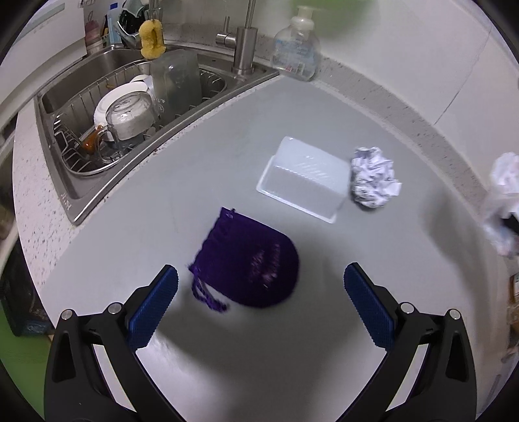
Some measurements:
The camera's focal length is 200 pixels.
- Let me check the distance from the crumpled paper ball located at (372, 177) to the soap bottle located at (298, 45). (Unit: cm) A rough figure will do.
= 28
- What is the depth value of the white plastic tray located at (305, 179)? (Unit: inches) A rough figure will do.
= 6
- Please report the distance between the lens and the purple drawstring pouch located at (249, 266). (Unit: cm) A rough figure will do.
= 14
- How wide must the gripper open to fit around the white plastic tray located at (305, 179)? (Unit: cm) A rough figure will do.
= 7
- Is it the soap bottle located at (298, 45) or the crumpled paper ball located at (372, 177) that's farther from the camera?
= soap bottle
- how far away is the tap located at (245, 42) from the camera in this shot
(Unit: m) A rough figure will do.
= 0.24
